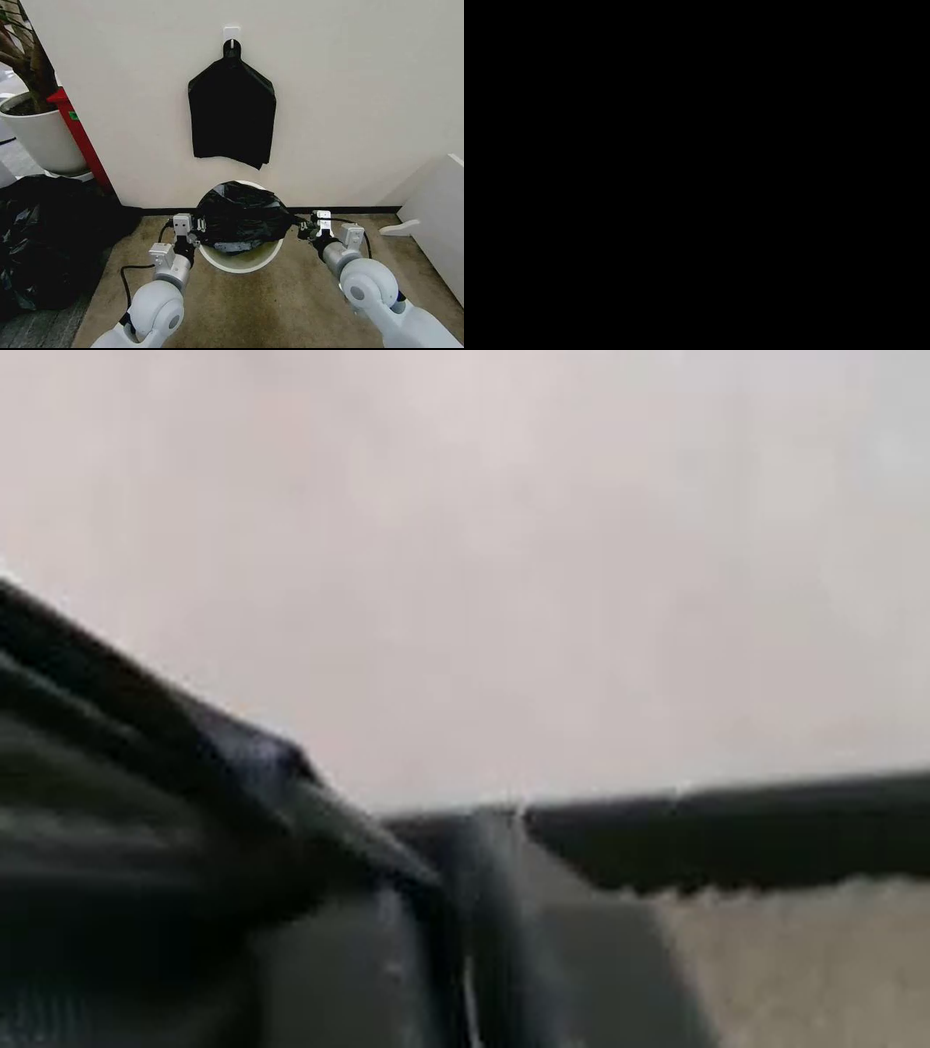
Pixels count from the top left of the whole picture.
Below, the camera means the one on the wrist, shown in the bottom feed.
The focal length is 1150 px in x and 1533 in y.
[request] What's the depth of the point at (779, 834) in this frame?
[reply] 58.0 centimetres
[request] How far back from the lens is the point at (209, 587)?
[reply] 50.5 centimetres
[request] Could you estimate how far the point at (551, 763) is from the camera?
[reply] 56.3 centimetres
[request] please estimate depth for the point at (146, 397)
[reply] 45.5 centimetres
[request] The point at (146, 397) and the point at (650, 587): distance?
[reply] 21.7 centimetres
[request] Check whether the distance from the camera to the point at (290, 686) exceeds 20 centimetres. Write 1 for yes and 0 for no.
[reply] 1
